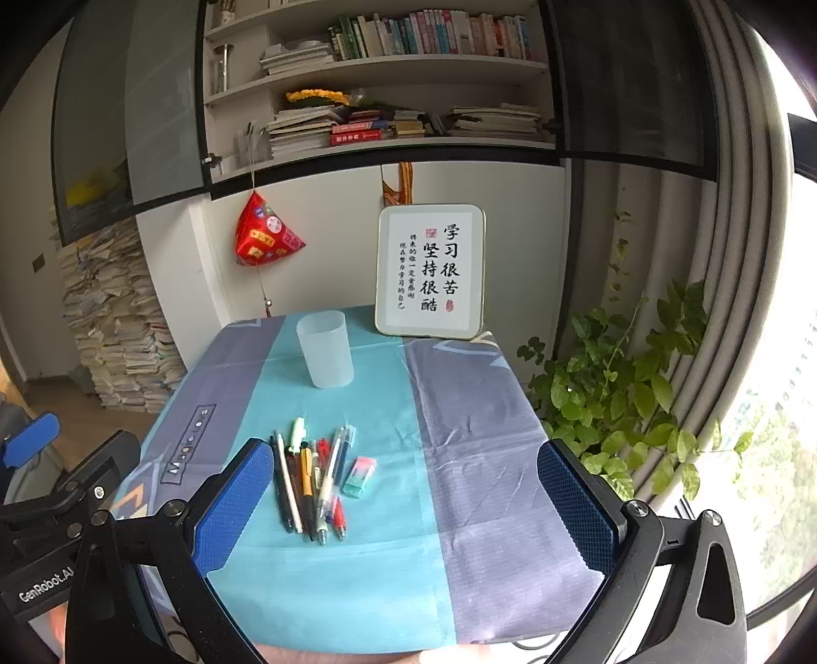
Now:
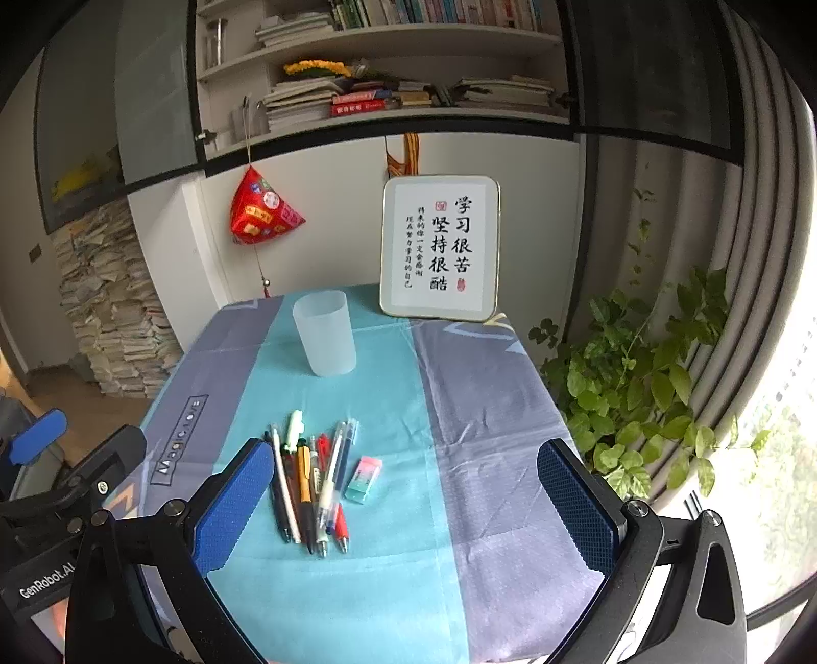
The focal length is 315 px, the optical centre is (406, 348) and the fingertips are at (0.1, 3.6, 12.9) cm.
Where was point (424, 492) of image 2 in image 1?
[414, 487]
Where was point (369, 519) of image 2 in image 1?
[364, 511]
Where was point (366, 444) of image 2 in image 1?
[362, 447]
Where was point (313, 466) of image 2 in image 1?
[315, 465]
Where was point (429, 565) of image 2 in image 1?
[417, 550]
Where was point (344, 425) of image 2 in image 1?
[342, 430]
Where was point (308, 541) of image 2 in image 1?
[309, 530]
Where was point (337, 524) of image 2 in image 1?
[335, 515]
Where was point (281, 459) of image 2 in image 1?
[285, 460]
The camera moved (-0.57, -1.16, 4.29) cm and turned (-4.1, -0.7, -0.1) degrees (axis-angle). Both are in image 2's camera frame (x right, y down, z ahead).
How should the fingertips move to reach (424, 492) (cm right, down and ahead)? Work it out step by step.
Match in image 1: (414, 487)
Lens distortion: small
Corrected for the turn = (414, 487) rotated by (4.1, 0.7, 0.1) degrees = (417, 461)
Disparity in y = 461 − 492 = -31 px
Pixels from centre = 461 − 348 = 113 px
Depth = (focal length × move down − pixels from centre × move ahead) / disparity = (315 × (-1.16) − 113 × 4.29) / (-31) = (-365.4 − 484.77) / (-31) = -850.17 / (-31) = 27.4 cm
Right of the camera ≈ 1.7 cm
Down from the camera ≈ 13.4 cm
From the fingertips = (right, down, depth) − fingertips = (1.7, 13.4, 27.4) − (0.1, 3.6, 12.9) = (1.6, 9.8, 14.5) cm
Would closing now pinch that exact spot? no
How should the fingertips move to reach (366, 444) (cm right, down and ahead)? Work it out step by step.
Match in image 1: (362, 447)
Lens distortion: small
Corrected for the turn = (362, 447) rotated by (4.1, 0.7, 0.1) degrees = (367, 423)
Disparity in y = 423 − 444 = -21 px
Pixels from centre = 423 − 348 = 75 px
Depth = (focal length × move down − pixels from centre × move ahead) / disparity = (315 × (-1.16) − 75 × 4.29) / (-21) = (-365.4 − 321.75) / (-21) = -687.15 / (-21) = 32.7 cm
Right of the camera ≈ -4.3 cm
Down from the camera ≈ 10.3 cm
From the fingertips = (right, down, depth) − fingertips = (-4.3, 10.3, 32.7) − (0.1, 3.6, 12.9) = (-4.4, 6.7, 19.8) cm
Would closing now pinch that exact spot? no
